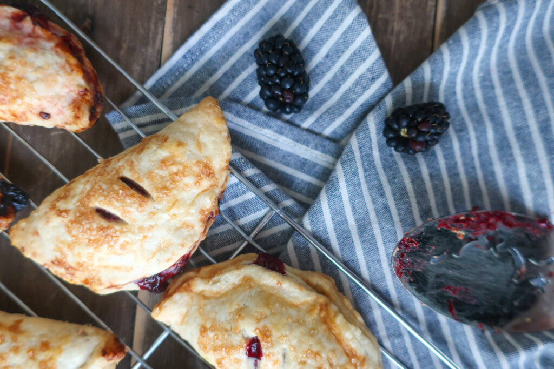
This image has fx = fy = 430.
Estimate the distance from the camera to the ripe blackberry on cloth at (x=281, y=75).
0.195 m.

Depth estimate for the hand pie at (x=134, y=208), please.
0.172 m.

For this image, determine the depth of point (x=382, y=79).
0.212 m.

What's the range from the camera to point (x=541, y=98)?
0.195 m.

Determine the distance from the hand pie at (x=134, y=208) to point (x=382, y=79).
0.131 m.

Find the distance between point (x=94, y=150) and the camera.
0.216 m.

